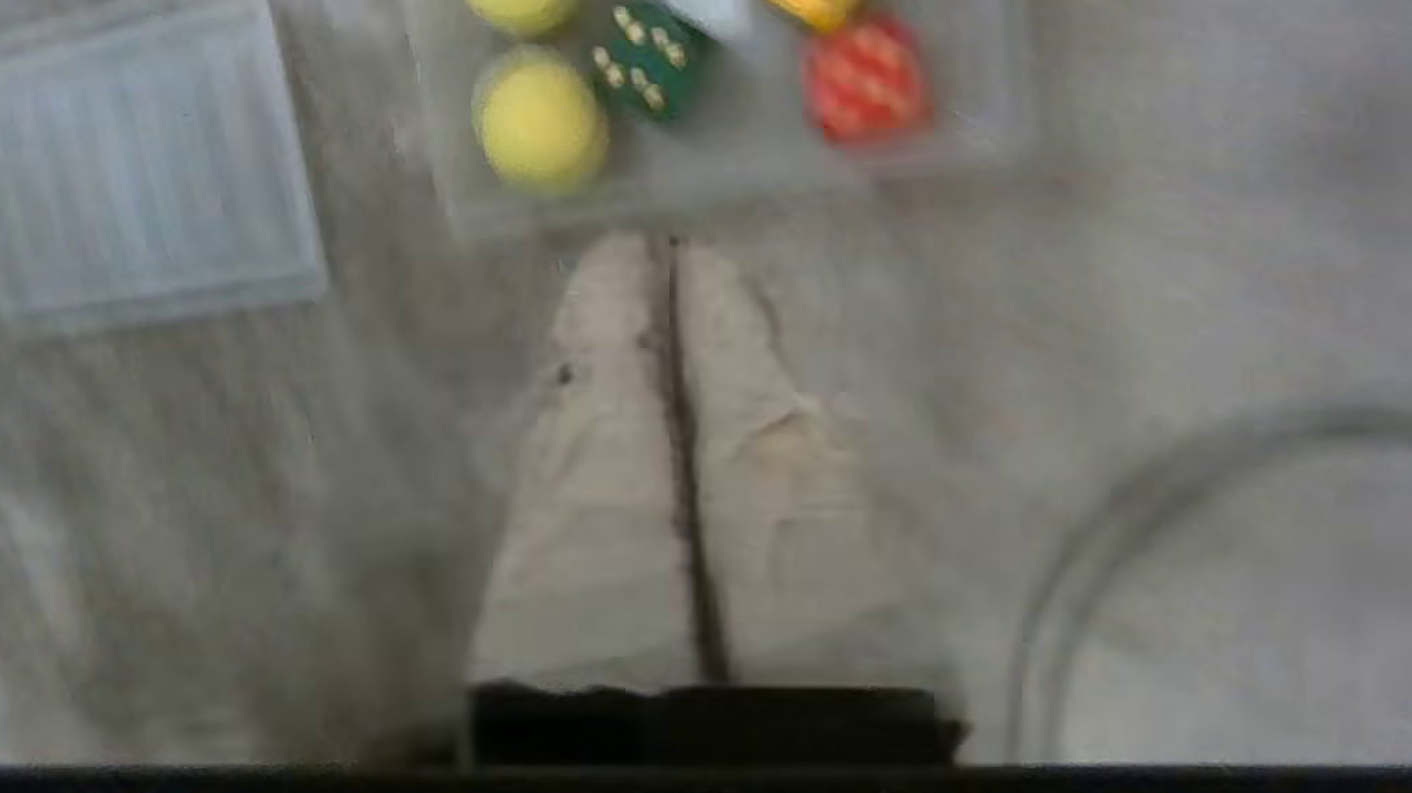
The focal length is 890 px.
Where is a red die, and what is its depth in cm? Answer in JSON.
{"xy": [865, 69], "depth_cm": 38.4}
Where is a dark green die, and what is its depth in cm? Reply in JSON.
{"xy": [652, 55], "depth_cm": 41.0}
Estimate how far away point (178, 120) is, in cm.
55.4
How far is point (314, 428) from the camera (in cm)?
56.9
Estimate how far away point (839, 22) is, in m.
0.394
